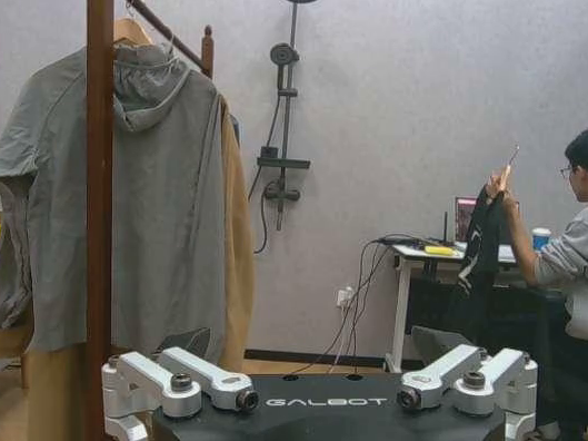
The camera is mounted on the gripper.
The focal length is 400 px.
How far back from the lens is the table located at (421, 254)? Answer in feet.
5.7
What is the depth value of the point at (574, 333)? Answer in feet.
4.3
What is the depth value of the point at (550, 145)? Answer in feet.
7.1
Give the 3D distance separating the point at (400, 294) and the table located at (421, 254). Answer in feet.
1.2
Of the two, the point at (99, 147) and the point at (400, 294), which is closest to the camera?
point at (99, 147)
